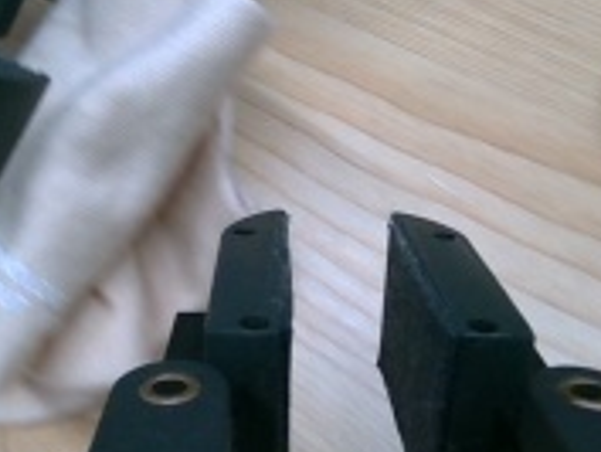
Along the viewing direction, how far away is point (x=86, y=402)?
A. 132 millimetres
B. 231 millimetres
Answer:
A
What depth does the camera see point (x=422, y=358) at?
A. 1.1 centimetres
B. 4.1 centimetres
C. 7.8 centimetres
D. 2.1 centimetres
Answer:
C
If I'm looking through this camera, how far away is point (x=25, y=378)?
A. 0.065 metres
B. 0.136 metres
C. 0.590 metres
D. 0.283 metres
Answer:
B
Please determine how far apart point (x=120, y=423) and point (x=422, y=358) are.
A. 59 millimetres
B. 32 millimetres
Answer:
B
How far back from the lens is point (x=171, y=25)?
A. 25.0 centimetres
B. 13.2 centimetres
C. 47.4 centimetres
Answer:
B
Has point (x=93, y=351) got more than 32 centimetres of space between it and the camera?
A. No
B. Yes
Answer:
A
